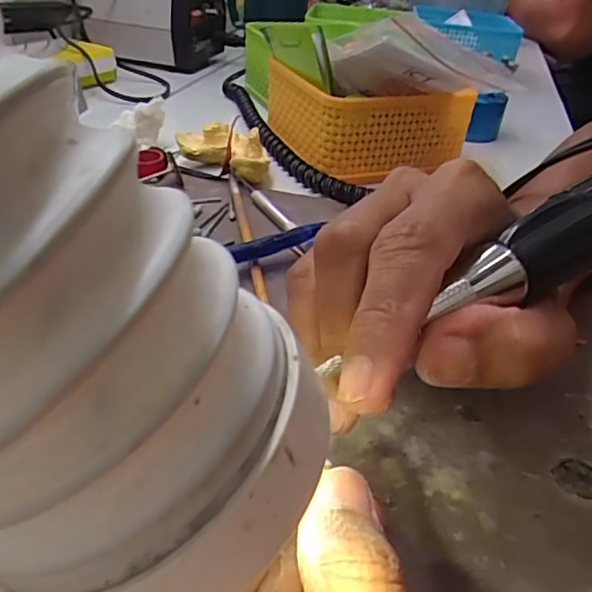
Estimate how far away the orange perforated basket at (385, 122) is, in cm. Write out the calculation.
Edge pixels: (267, 112), (463, 145)
Real size ≈ 16.0 cm
Size in pixels = √((463 − 267)² + (145 − 112)²) = 199 px
Focal length ≈ 560 px
Distance from the camera = focal length × real size / size in pixels = 560 × 16.0 / 199 = 45.0 cm
